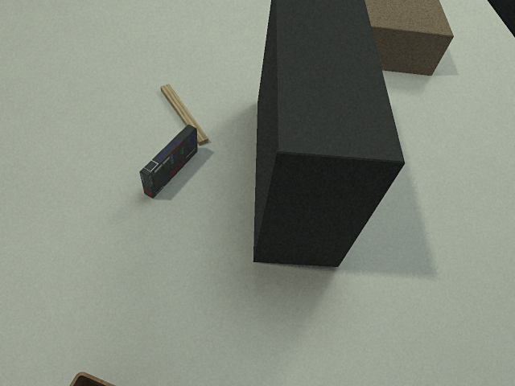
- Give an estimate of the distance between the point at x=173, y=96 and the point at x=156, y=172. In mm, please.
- 121 mm
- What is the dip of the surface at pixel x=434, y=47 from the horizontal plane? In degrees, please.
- 90°
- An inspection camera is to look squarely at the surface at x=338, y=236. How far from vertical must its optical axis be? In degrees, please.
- 90°
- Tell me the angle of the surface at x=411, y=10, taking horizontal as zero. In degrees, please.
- 0°
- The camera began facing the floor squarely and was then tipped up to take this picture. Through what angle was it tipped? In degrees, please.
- 35°
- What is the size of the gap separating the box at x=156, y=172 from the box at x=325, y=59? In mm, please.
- 57 mm
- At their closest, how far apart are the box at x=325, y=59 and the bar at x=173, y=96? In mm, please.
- 48 mm
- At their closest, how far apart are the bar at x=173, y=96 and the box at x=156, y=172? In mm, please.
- 7 mm
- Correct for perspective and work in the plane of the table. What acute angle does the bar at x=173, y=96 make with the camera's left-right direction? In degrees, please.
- 58°
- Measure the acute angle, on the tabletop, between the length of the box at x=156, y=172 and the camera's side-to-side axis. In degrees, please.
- 59°
